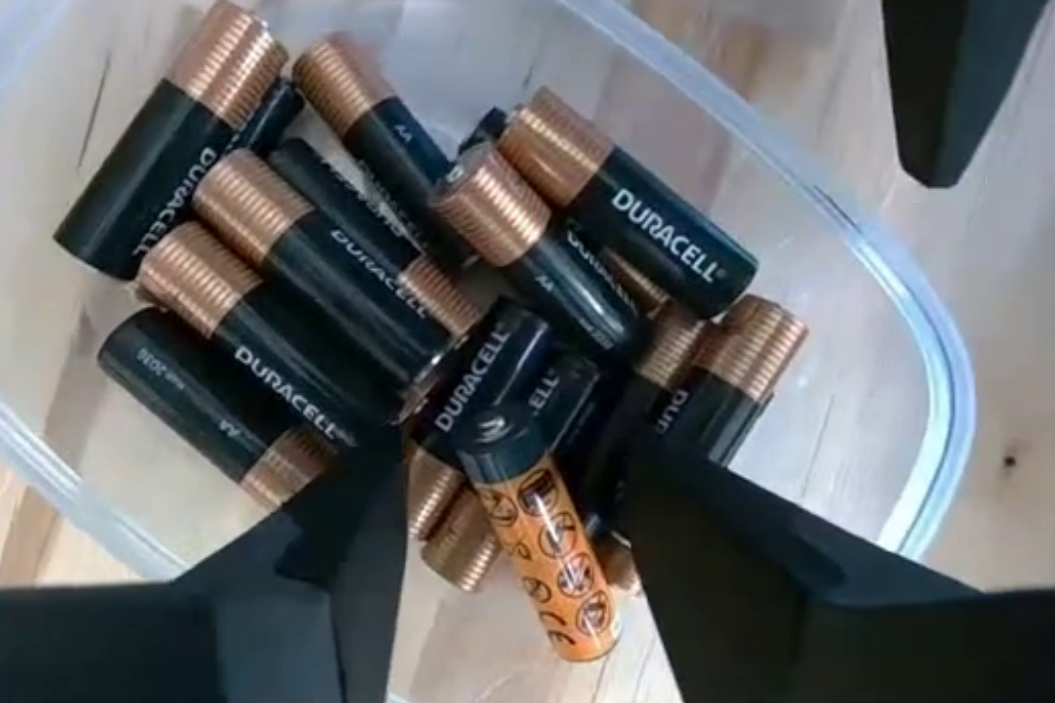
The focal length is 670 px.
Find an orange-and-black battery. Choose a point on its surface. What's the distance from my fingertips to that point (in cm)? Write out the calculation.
Where the fingertips would meet: at (529, 456), depth ≈ 10.9 cm
Orange-and-black battery: at (511, 466), depth ≈ 10.2 cm
Ahead = object depth - fingertip depth = 10.2 - 10.9 = -0.7 cm
Right of the fingertips ≈ -0.3 cm
Down from the fingertips ≈ 0.0 cm
Distance = √(ahead² + right² + down²) = √((-0.7)² + (-0.3)² + 0.0²) = 0.8 cm
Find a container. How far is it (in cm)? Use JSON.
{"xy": [5, 310], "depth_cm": 13.6}
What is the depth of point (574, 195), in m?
0.109
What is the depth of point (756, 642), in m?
0.066
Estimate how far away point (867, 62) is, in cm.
14.3
